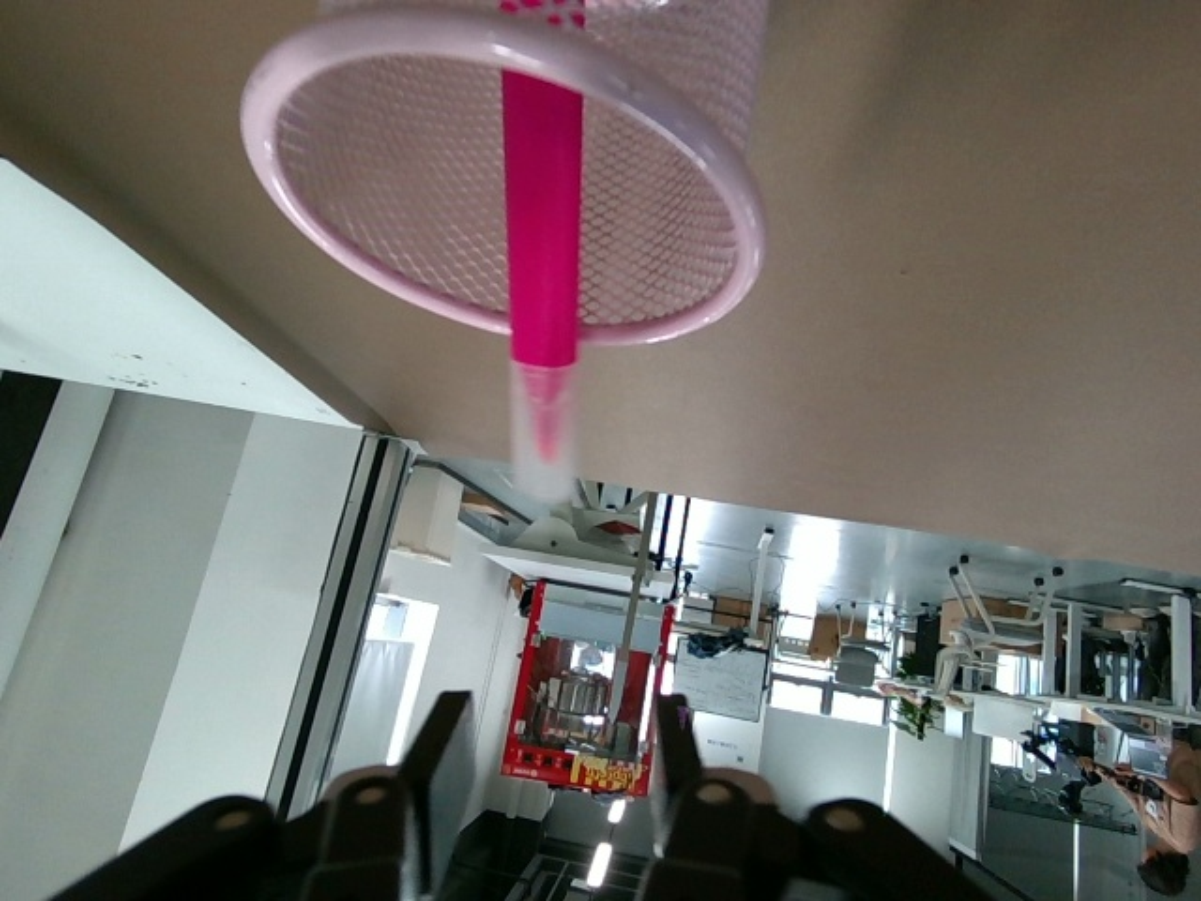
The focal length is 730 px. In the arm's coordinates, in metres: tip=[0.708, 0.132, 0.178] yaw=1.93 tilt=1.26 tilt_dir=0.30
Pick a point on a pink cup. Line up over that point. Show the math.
Pink cup: at (638, 312)
Where the gripper would land: (686, 64)
Offset right in the image: about 0.000 m
Offset up in the image: about 0.020 m, ignoring height (the point only appears below the landing spot because of the viewpoint)
Image right, in the arm's axes = (cos(yaw), sin(yaw)) = (cos(1.93), sin(1.93)) = (-0.352, 0.936)
Image up, in the arm's axes = (-sin(yaw), cos(yaw)) = (-0.936, -0.352)
Move = offset right * image right + offset up * image up = 0.000 * (-0.352, 0.936) + 0.020 * (-0.936, -0.352) = (-0.019, -0.007) m
Target = tip + move = (0.708, 0.132) + (-0.019, -0.007) = (0.689, 0.125) m
Distance to move = sqrt((-0.019)^2 + (-0.007)^2) = 0.02025 m
Lined up to begin with (within 0.02 m)? 0.02025 >= 0.02, so no
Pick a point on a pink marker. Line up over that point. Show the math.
Pink marker: at (541, 209)
Where the gripper would land: (686, 64)
Offset right in the image: about -0.019 m
Offset up in the image: about 0.058 m, ignoring height (the point only appears below the landing spot because of the viewpoint)
Image right, in the arm's axes = (cos(yaw), sin(yaw)) = (cos(1.93), sin(1.93)) = (-0.352, 0.936)
Image up, in the arm's axes = (-sin(yaw), cos(yaw)) = (-0.936, -0.352)
Move = offset right * image right + offset up * image up = -0.019 * (-0.352, 0.936) + 0.058 * (-0.936, -0.352) = (-0.048, -0.038) m
Target = tip + move = (0.708, 0.132) + (-0.048, -0.038) = (0.660, 0.094) m
Distance to move = sqrt((-0.048)^2 + (-0.038)^2) = 0.061 m
Lined up to begin with (within 0.02 m)? 0.061 >= 0.02, so no
